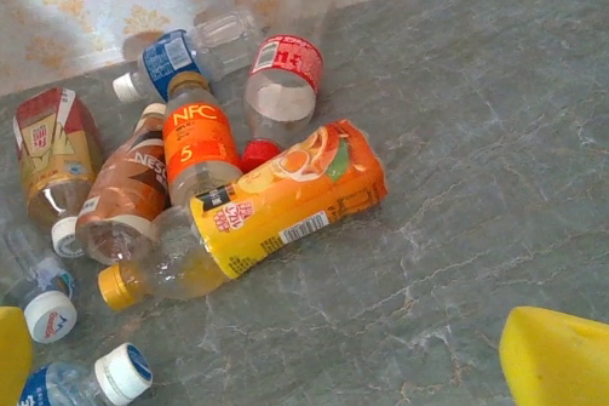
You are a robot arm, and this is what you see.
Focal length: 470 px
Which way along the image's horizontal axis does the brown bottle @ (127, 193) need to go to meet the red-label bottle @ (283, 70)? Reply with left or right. right
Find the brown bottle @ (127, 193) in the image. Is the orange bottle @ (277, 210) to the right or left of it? right
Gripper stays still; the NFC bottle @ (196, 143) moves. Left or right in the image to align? right
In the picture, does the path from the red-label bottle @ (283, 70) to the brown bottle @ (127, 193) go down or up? down
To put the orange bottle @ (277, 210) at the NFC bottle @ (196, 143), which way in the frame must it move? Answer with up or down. up
